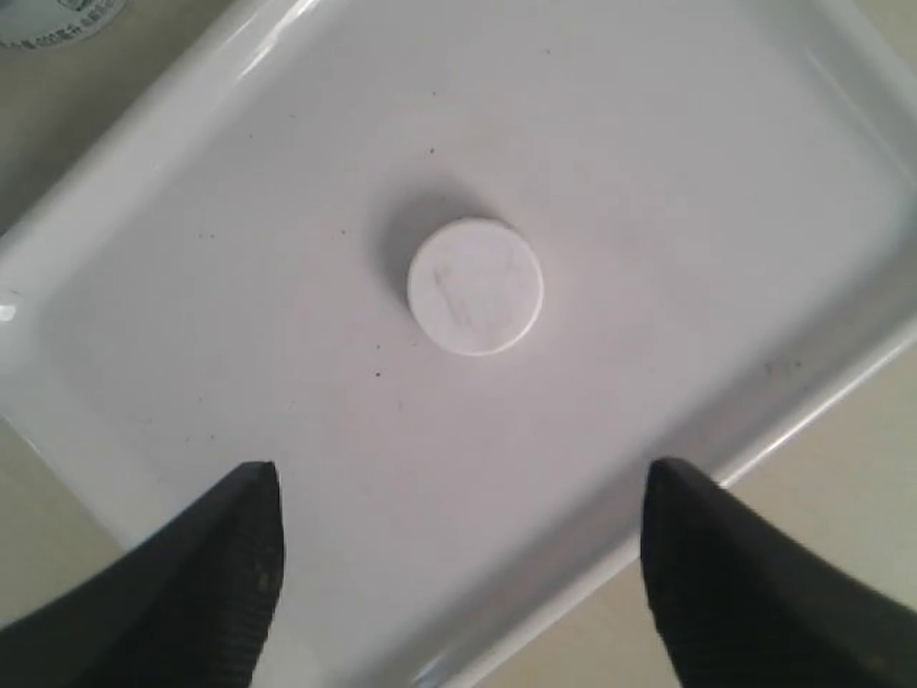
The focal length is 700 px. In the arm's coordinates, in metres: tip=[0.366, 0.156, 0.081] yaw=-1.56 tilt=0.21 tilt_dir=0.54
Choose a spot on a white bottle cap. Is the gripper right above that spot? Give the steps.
White bottle cap: pixel (477, 285)
Going straight down, the gripper lands at: (490, 369)
Gap right in the picture ≈ -0.005 m
Gap up in the picture ≈ 0.027 m
Picture right, in the arm's axes = (cos(yaw), sin(yaw)) = (cos(-1.56), sin(-1.56)) = (0.011, -1.000)
Picture up, in the arm's axes = (-sin(yaw), cos(yaw)) = (1.000, 0.011)
Move = gap right × picture right + gap up × picture up = -0.005 × (0.011, -1.000) + 0.027 × (1.000, 0.011) = (0.027, 0.005) m
Target = tip + move = (0.366, 0.156) + (0.027, 0.005) = (0.393, 0.161) m
Distance to move = √(0.027² + 0.005²) = 0.027 m
Lined up (within 0.02 m)? 0.027 ≥ 0.02, so no
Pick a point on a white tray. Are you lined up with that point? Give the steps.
White tray: pixel (689, 172)
Going straight down, the gripper lands at: (490, 369)
Gap right in the picture ≈ 0.056 m
Gap up in the picture ≈ 0.060 m
Picture right, in the arm's axes = (cos(yaw), sin(yaw)) = (cos(-1.56), sin(-1.56)) = (0.011, -1.000)
Picture up, in the arm's axes = (-sin(yaw), cos(yaw)) = (1.000, 0.011)
Move = gap right × picture right + gap up × picture up = 0.056 × (0.011, -1.000) + 0.060 × (1.000, 0.011) = (0.061, -0.055) m
Target = tip + move = (0.366, 0.156) + (0.061, -0.055) = (0.427, 0.101) m
Distance to move = √(0.061² + (-0.055)²) = 0.082 m
Lined up (within 0.02 m)? 0.082 ≥ 0.02, so no
